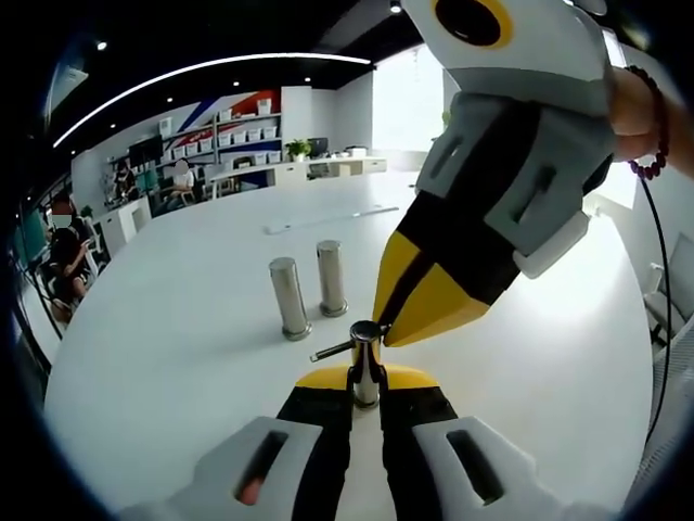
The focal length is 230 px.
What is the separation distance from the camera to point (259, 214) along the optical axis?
503 millimetres

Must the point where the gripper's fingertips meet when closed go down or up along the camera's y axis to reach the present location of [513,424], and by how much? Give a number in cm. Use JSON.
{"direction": "down", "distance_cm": 4.5}

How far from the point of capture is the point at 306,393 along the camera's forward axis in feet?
0.25

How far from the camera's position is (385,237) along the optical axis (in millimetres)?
363

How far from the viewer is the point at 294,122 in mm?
4477

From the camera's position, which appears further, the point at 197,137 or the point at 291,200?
the point at 197,137

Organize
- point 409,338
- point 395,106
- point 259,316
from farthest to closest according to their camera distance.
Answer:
point 395,106, point 259,316, point 409,338

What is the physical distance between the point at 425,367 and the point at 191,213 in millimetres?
803

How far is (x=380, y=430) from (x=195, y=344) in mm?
168

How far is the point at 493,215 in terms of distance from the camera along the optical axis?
0.225ft

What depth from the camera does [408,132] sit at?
3269mm

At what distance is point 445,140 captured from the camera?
92 millimetres

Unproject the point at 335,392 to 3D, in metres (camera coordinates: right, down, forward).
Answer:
(-0.010, 0.049, 0.078)

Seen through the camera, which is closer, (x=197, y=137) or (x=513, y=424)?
(x=513, y=424)

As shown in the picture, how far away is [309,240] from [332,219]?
0.10 meters

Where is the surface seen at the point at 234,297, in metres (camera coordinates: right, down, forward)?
(-0.137, 0.036, 0.221)

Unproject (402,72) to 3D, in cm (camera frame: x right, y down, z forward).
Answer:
(71.5, -327.3, 285.0)

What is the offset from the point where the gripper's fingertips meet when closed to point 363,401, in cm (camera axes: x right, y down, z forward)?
(-0.2, 2.3, 0.5)

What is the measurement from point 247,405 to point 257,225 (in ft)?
1.26

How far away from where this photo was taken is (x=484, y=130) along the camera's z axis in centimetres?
7.4

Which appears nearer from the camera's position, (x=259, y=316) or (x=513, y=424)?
(x=513, y=424)

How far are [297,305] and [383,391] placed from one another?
0.342 ft

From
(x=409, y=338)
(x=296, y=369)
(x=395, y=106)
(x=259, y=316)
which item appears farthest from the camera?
(x=395, y=106)

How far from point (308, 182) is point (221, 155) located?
451.4 cm

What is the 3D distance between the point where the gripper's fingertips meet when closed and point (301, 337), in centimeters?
7.9

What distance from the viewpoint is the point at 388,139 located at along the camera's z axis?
12.240 ft

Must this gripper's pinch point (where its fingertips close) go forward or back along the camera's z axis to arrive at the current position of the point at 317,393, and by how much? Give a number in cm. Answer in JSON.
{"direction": "back", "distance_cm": 3.9}
